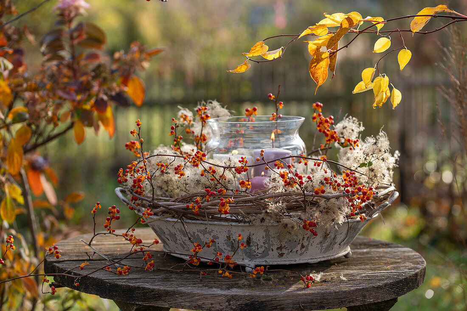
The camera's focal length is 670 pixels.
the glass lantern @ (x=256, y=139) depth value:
1.201 meters
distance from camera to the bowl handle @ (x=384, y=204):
1.102 meters
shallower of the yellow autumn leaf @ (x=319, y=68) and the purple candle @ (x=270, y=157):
the yellow autumn leaf
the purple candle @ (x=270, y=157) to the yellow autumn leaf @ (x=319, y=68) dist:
0.222 meters
